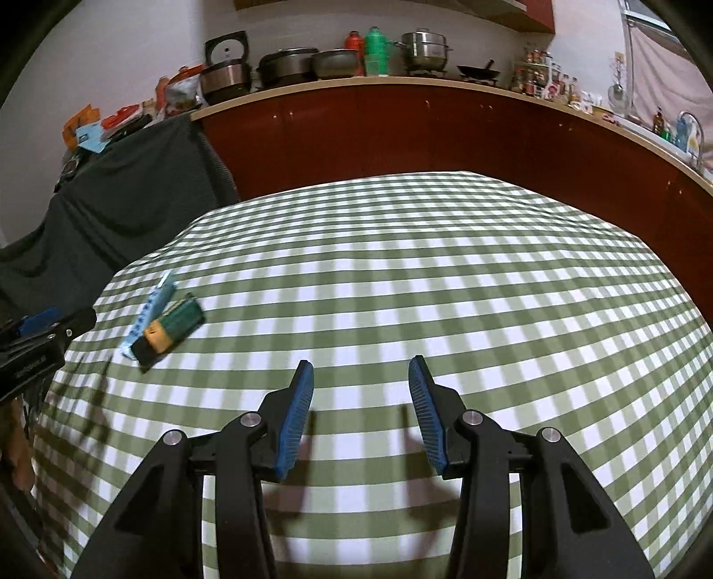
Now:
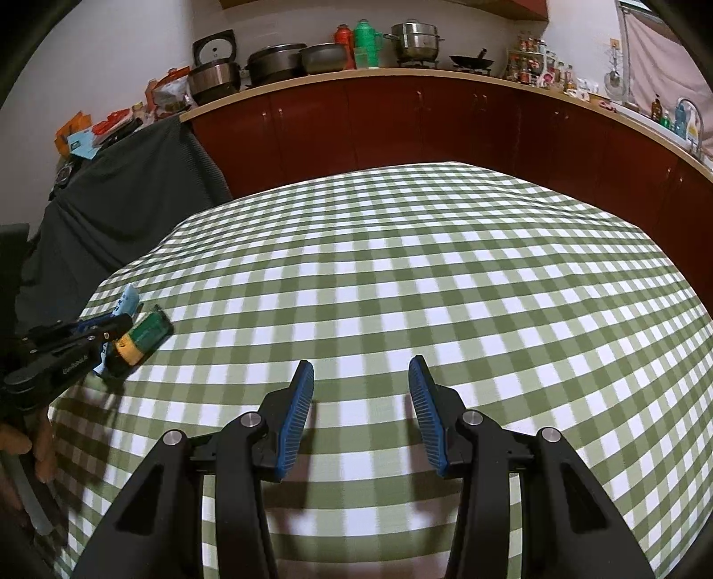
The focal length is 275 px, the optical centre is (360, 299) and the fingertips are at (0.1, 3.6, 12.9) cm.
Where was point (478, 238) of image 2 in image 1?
[469, 243]
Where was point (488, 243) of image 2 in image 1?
[479, 248]
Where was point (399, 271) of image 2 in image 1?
[394, 271]
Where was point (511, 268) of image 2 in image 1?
[500, 271]
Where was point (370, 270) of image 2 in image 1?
[367, 269]
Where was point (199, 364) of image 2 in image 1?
[203, 352]
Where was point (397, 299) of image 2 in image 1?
[391, 298]
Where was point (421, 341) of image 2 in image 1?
[416, 336]
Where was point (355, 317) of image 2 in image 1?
[352, 312]
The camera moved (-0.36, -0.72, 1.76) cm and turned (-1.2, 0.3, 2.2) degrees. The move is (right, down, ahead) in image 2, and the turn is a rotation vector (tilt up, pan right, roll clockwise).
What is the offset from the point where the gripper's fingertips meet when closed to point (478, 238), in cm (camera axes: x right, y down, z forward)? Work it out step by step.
Same point in image 1: (469, 243)
Lens distortion: too large to triangulate
Estimated depth ≈ 22.6 cm
Right of the camera ≈ 10.6 cm
Down from the camera ≈ -5.5 cm
From the fingertips = (right, down, depth) - fingertips = (10.6, -5.5, 22.6) - (0.1, 3.6, 12.9) = (10.5, -9.1, 9.7) cm
Would the fingertips close on that exact spot? no
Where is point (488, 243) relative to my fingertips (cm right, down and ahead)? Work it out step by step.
Same point in image 1: (479, 248)
Lens distortion: too large to triangulate
Estimated depth ≈ 22.1 cm
Right of the camera ≈ 11.3 cm
Down from the camera ≈ -5.0 cm
From the fingertips = (right, down, depth) - fingertips = (11.3, -5.0, 22.1) - (0.1, 3.6, 12.9) = (11.2, -8.6, 9.2) cm
Would the fingertips close on that exact spot? no
